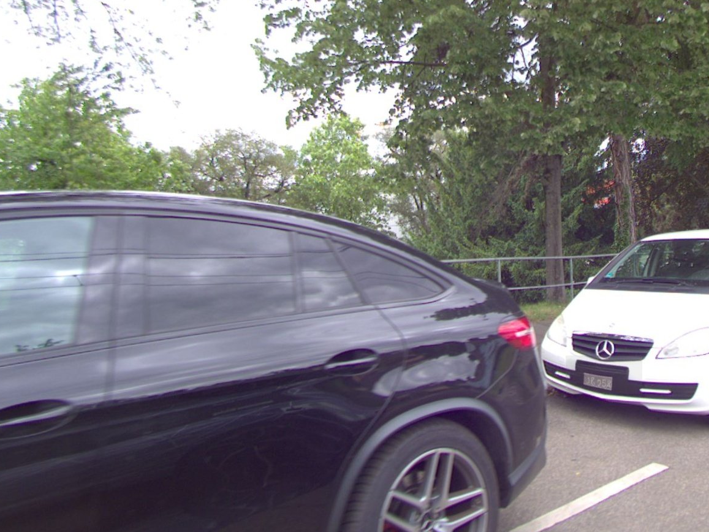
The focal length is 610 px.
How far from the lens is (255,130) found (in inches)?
1753

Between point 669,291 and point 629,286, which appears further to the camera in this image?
point 629,286

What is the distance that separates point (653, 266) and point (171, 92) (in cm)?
747

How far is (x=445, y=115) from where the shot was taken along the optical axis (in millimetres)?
7724

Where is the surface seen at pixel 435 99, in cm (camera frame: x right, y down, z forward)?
(122, -241, 896)

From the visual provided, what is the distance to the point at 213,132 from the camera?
47.0m

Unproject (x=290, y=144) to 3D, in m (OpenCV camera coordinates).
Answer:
(-4.97, -9.22, 48.53)

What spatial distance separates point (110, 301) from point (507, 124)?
561cm

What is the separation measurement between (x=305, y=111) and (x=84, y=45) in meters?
5.00

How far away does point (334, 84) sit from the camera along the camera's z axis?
36.1 feet

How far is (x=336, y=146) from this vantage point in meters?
46.8

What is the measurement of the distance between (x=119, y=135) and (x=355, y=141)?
56.0 feet

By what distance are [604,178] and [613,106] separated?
65.1 feet

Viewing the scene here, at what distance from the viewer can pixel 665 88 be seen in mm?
8309

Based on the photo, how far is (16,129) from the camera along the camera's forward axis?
17083 mm

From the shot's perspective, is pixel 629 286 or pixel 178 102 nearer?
pixel 629 286

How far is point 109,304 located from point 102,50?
3893 mm

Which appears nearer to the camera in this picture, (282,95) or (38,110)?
(282,95)

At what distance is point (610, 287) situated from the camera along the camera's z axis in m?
5.56

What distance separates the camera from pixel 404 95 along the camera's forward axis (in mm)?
11421

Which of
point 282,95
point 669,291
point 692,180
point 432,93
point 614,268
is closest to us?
point 669,291

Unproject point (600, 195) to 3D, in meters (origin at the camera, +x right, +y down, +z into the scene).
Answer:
(11.12, -3.03, 26.22)

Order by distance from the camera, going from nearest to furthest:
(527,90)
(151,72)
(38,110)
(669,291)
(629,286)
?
(669,291), (629,286), (527,90), (151,72), (38,110)
